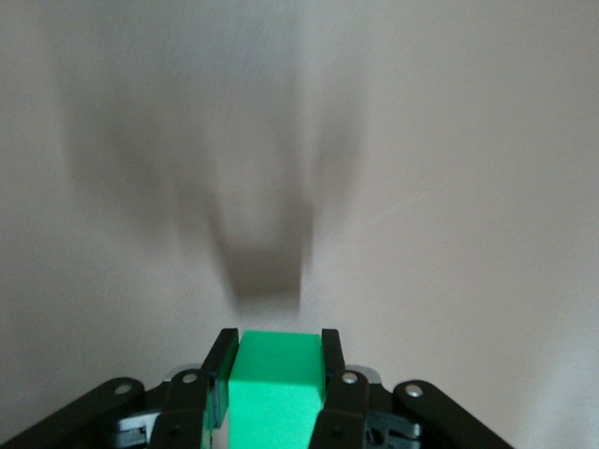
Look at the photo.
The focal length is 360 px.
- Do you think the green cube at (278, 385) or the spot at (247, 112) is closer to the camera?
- the green cube at (278, 385)
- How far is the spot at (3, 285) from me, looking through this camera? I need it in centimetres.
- roughly 18.1 cm
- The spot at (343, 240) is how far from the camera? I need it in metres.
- roughly 0.198 m
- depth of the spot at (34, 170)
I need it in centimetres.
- roughly 16.8 cm
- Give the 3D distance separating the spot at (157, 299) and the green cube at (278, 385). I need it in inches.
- roughly 3.9 in
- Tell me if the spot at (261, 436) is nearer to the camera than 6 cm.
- no
